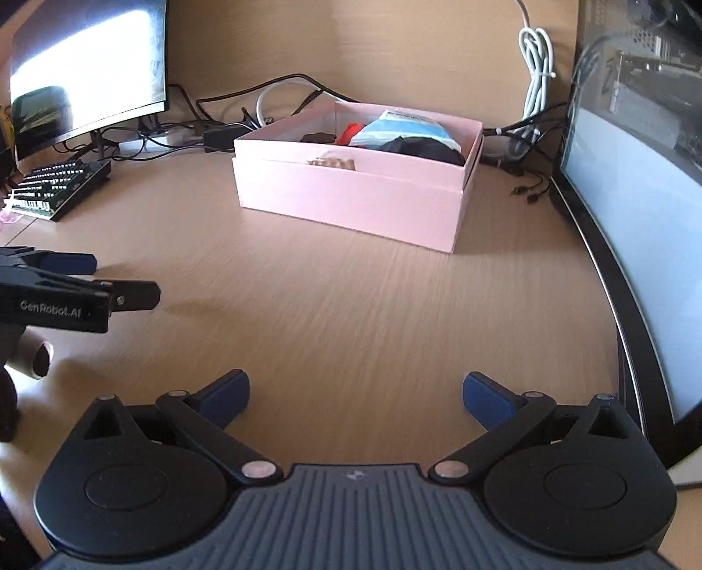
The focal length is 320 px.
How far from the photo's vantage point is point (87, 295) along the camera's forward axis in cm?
10.9

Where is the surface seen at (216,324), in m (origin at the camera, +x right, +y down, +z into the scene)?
(-0.081, 0.016, 0.180)

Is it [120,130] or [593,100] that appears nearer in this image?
[593,100]

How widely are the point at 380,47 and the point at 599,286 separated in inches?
16.18

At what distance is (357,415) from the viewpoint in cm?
14.0

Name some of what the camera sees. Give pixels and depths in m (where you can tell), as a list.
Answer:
- pink box [351,197]: 0.241 m
- keyboard [57,184]
- curved monitor [628,228]: 0.175 m
- blue-white packet [404,127]: 0.273 m
- red toy [353,132]

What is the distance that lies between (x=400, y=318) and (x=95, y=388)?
0.614 feet

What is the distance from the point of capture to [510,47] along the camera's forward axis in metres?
0.307

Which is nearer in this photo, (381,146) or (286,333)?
(286,333)

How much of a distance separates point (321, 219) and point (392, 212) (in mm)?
61

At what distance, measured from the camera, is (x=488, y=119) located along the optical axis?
386 mm

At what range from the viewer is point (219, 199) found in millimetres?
307

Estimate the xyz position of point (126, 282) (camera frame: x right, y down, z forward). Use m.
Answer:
(-0.125, -0.008, 0.147)

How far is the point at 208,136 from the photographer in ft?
1.395

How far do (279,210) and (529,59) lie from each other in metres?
0.383

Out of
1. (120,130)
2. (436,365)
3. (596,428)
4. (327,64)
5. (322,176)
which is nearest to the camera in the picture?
(596,428)

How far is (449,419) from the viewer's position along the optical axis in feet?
0.447

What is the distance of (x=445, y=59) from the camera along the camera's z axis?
0.351 metres
